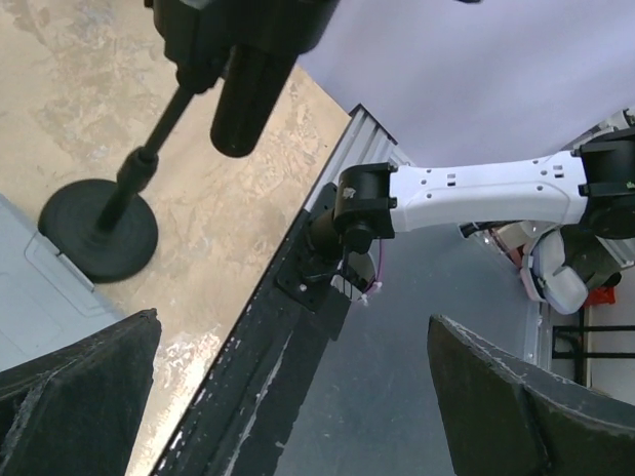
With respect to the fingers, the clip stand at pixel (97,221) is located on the left.
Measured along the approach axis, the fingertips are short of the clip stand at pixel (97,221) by 9in.
